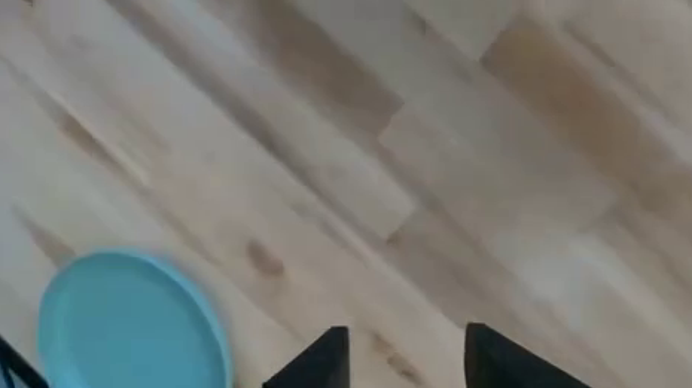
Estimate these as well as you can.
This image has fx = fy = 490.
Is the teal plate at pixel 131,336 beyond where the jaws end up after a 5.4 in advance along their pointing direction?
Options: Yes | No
Yes
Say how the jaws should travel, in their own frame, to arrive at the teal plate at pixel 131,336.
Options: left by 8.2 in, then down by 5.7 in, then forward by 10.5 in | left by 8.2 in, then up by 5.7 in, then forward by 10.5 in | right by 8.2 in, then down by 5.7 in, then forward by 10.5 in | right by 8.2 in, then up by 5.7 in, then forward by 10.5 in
left by 8.2 in, then down by 5.7 in, then forward by 10.5 in
